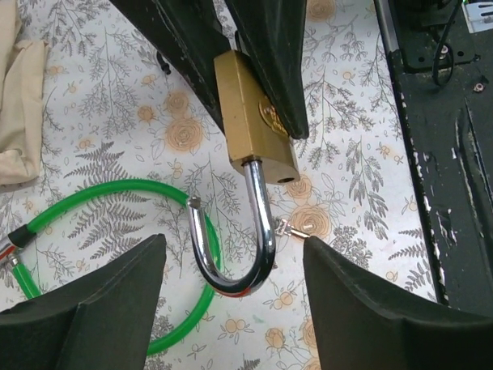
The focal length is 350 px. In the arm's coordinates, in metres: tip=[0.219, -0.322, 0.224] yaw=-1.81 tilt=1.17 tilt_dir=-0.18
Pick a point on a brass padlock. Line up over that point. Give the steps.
Brass padlock: at (258, 139)
Where the gripper would land: (268, 277)
Gap right in the picture ≈ 0.015 m (measured in the arm's xy plane; from this camera angle, the point appears left of the landing spot)
Gap up in the picture ≈ 0.026 m
Picture right, in the arm's axes = (cos(yaw), sin(yaw)) = (cos(-1.81), sin(-1.81)) = (-0.237, -0.972)
Picture up, in the arm's axes = (-sin(yaw), cos(yaw)) = (0.972, -0.237)
Move = gap right * picture right + gap up * picture up = 0.015 * (-0.237, -0.972) + 0.026 * (0.972, -0.237) = (0.022, -0.021) m
New position = tip + move = (0.219, -0.322) + (0.022, -0.021) = (0.241, -0.343) m
Length of the move = sqrt(0.022^2 + (-0.021)^2) = 0.030 m
Lined up already (within 0.02 m)? 0.030 >= 0.02, so no
